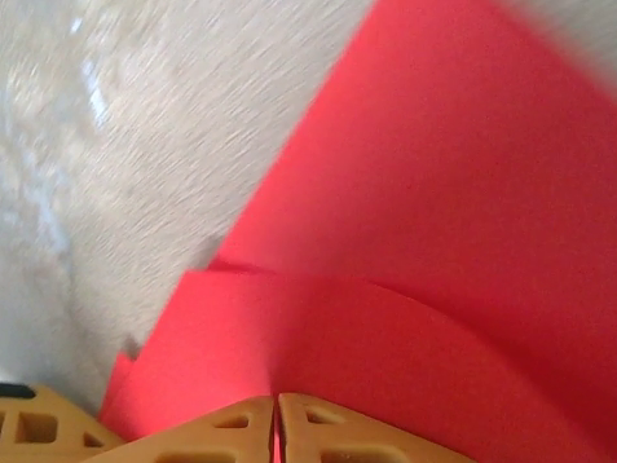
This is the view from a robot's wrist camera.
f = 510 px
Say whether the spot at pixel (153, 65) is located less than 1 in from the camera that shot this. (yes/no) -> No
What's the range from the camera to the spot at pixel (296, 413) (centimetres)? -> 8.2 cm
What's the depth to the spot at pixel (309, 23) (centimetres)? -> 6.2 cm
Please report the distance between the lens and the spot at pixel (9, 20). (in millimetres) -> 96 mm
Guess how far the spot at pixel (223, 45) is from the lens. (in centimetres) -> 7.1 cm
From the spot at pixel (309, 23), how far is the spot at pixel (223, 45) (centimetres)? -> 1.5 cm
